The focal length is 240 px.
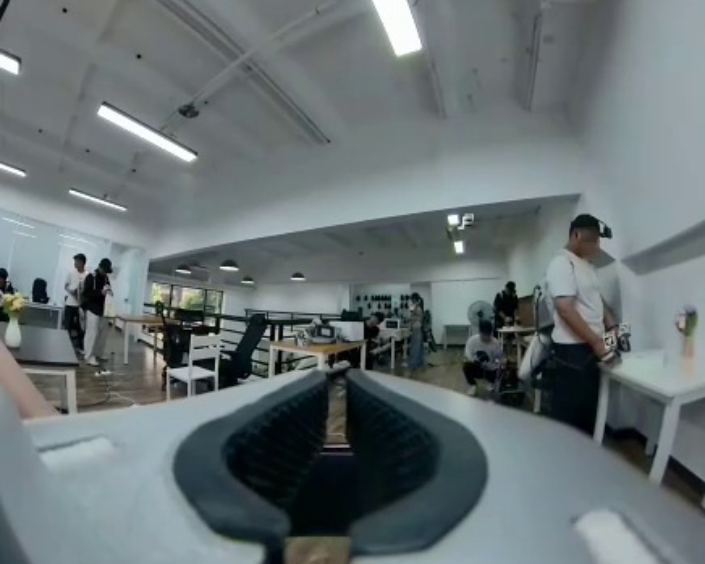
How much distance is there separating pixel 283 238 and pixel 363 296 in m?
2.655

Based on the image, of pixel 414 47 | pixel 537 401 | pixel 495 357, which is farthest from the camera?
pixel 495 357

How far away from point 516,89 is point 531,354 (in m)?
2.692

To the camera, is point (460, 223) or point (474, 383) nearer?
point (474, 383)

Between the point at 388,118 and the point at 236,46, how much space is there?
6.495 feet

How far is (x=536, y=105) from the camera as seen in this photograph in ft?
6.199

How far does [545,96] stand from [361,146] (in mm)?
2260

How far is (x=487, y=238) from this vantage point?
206.47 inches

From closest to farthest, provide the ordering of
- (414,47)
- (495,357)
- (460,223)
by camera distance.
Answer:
1. (414,47)
2. (495,357)
3. (460,223)

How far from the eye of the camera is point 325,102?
96.22 inches

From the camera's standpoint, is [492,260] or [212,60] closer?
[212,60]

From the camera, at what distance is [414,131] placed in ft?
8.487

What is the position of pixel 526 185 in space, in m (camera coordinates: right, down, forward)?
(1.741, -0.910, 2.021)

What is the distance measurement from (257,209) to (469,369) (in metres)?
4.015

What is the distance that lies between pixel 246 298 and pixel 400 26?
5.325 meters

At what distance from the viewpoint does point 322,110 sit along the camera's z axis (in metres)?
2.571

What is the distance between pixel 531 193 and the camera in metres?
2.000

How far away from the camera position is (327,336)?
305.0cm

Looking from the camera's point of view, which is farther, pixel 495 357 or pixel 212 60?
pixel 495 357

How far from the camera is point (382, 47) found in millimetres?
1686

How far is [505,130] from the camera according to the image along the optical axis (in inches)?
83.28

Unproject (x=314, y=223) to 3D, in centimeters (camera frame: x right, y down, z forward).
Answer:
(-49.4, -75.4, 307.1)

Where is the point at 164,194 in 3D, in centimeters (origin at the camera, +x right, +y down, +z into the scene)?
(-464.3, -204.0, 478.2)
